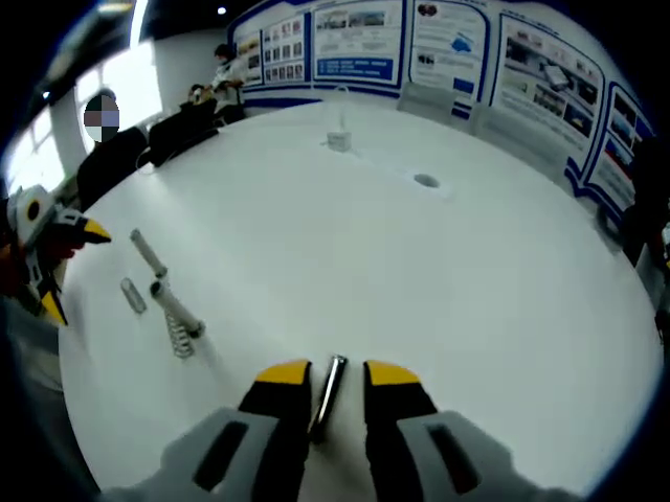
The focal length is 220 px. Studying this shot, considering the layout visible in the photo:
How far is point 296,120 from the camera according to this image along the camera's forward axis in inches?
21.45

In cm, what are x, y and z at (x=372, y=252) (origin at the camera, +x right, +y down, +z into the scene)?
(3.1, -0.5, 19.9)

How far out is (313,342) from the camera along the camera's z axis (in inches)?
5.59

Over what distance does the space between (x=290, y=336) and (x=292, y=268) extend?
62mm

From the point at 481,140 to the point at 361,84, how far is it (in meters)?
1.83

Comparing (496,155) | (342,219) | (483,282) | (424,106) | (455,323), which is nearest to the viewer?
(455,323)

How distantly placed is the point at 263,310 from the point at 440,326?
13.5cm

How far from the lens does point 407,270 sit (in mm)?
186

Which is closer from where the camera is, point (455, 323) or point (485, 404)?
point (485, 404)

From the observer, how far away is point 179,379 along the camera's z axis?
112 mm

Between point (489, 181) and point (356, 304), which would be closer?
point (356, 304)

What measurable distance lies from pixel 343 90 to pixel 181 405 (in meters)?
2.69

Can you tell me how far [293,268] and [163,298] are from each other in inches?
4.29

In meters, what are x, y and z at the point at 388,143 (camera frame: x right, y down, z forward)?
(0.105, -0.240, 0.409)

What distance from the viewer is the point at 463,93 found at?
120.0 cm

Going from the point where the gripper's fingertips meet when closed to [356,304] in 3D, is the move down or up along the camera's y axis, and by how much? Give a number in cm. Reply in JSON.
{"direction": "up", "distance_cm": 2.7}

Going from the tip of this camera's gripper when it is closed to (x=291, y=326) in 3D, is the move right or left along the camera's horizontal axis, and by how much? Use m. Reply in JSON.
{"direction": "left", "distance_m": 0.037}

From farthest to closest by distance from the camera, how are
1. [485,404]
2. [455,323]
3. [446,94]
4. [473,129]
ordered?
[446,94] → [473,129] → [455,323] → [485,404]

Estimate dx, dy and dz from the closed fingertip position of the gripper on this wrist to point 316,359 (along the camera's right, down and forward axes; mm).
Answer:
(-18, 5, 9)

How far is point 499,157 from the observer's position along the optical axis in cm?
47.5

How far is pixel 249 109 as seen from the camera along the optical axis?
10.279ft

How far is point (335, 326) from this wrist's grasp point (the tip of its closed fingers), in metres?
0.03

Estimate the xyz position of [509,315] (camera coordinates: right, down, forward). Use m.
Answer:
(0.155, 0.052, 0.152)

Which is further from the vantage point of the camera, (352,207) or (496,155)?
(496,155)

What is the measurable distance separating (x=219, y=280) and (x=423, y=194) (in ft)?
0.86

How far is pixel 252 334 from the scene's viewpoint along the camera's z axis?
144 mm

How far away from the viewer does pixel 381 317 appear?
0.511 feet
